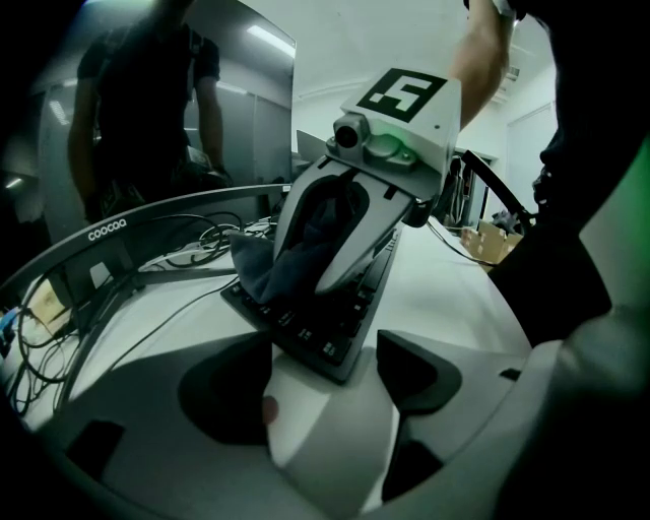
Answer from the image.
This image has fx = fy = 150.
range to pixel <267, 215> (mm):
491
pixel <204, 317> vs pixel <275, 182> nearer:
pixel <204, 317>
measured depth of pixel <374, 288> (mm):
148
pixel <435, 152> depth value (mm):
91
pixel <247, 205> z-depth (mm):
411
